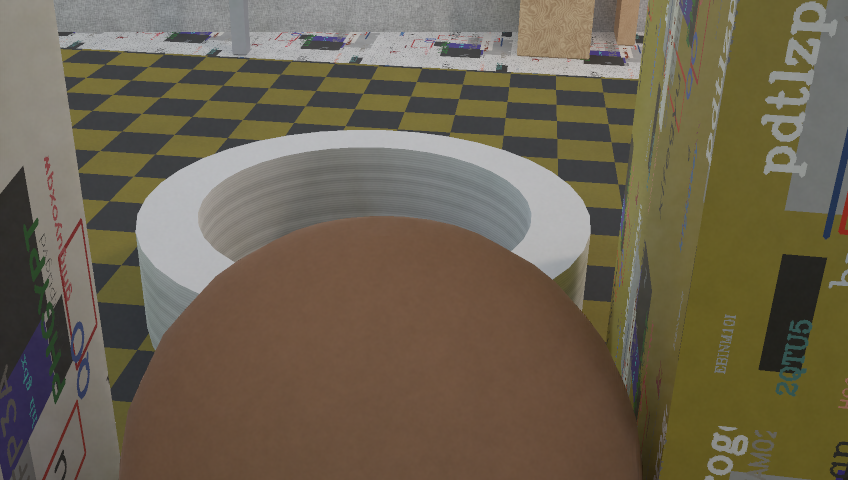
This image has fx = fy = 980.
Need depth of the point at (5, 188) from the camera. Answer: approximately 11.6 cm
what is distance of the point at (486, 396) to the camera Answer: approximately 10.1 cm
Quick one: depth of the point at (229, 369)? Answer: approximately 10.4 cm
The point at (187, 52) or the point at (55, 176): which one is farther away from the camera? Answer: the point at (187, 52)
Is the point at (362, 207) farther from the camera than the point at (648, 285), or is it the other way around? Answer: the point at (362, 207)
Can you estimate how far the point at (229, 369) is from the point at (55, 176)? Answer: approximately 4.9 cm
